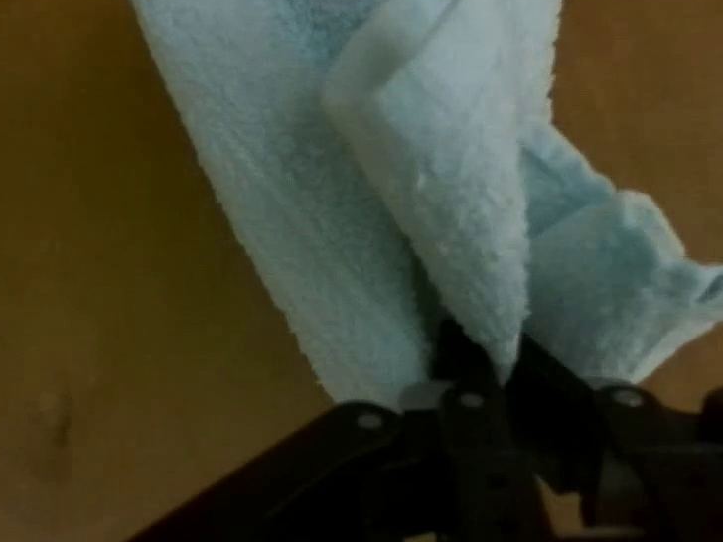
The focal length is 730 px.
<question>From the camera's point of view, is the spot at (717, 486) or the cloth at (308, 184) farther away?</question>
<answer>The cloth at (308, 184)</answer>
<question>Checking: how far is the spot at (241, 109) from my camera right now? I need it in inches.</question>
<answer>~6.4 inches</answer>
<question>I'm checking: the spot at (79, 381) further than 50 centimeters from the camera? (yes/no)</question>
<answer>No</answer>
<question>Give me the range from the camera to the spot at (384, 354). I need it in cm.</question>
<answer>~16.1 centimeters</answer>
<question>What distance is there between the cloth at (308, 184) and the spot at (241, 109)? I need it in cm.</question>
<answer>~2.2 centimeters</answer>
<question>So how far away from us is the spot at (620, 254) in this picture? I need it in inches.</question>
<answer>~6.3 inches</answer>
